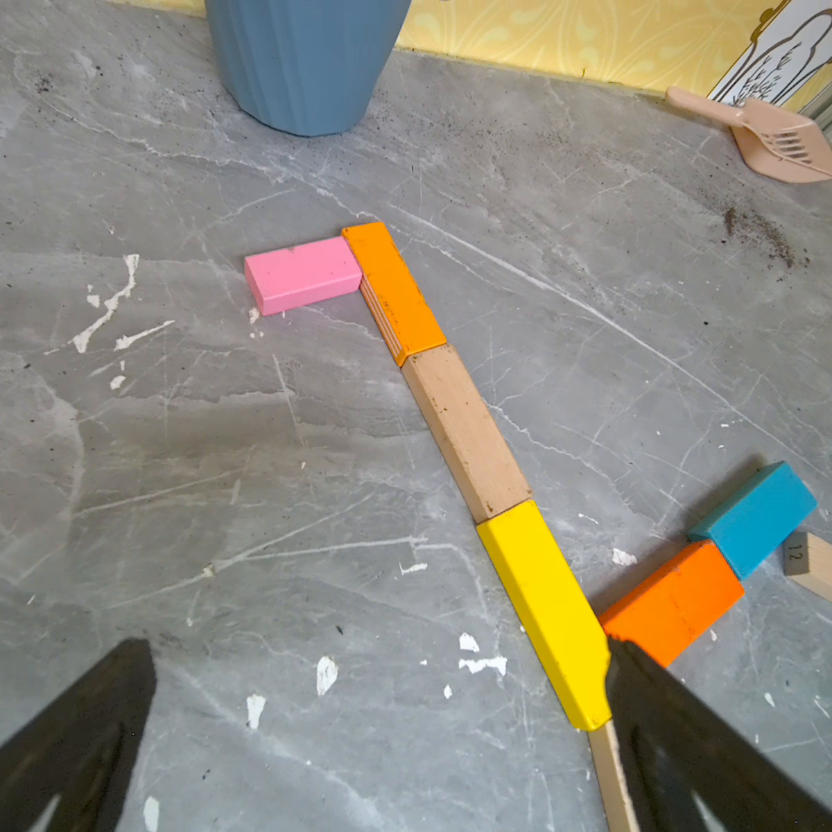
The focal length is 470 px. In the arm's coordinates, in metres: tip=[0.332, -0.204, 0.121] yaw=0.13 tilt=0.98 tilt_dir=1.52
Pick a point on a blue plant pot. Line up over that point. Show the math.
Blue plant pot: pixel (308, 65)
Spot straight below the gripper: (300, 664)
Gap right in the image: about -0.023 m
Gap up in the image: about 0.287 m
Image right, in the arm's axes = (cos(yaw), sin(yaw)) = (cos(0.13), sin(0.13)) = (0.992, 0.130)
Image up, in the arm's axes = (-sin(yaw), cos(yaw)) = (-0.130, 0.992)
Move = gap right * image right + gap up * image up = -0.023 * (0.992, 0.130) + 0.287 * (-0.130, 0.992) = (-0.060, 0.282) m
New position = tip + move = (0.332, -0.204) + (-0.060, 0.282) = (0.272, 0.078) m
Distance to move = sqrt((-0.060)^2 + 0.282^2) = 0.288 m
Lined up before the move (within 0.02 m)? 0.288 >= 0.02, so no
